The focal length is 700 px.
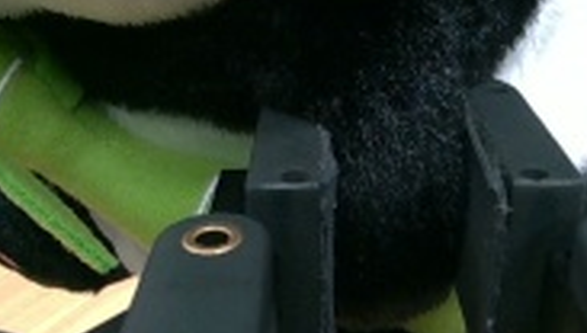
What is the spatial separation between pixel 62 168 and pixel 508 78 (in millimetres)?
69

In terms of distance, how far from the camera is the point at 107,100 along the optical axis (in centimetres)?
10.7

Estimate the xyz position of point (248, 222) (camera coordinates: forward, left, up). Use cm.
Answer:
(7.6, 0.5, -0.6)

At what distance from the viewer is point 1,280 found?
0.496m

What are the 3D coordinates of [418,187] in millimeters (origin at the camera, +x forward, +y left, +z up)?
(92, -17, -3)

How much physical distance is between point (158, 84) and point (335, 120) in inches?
1.06

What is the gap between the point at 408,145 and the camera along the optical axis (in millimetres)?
93

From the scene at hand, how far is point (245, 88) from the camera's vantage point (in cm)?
9.7

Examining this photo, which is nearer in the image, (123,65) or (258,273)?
(258,273)

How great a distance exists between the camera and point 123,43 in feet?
0.339

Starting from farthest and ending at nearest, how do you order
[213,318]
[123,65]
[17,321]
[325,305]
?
[17,321]
[123,65]
[325,305]
[213,318]

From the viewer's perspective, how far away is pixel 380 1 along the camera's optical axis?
0.313ft

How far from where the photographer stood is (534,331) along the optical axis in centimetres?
8.4

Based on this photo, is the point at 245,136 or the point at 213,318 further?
the point at 245,136

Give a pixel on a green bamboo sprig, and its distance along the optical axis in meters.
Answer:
(33, 136), 0.105 meters

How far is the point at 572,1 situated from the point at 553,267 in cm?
5.2

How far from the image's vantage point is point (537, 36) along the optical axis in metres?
0.106

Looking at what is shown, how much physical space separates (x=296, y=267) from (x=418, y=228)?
0.021m
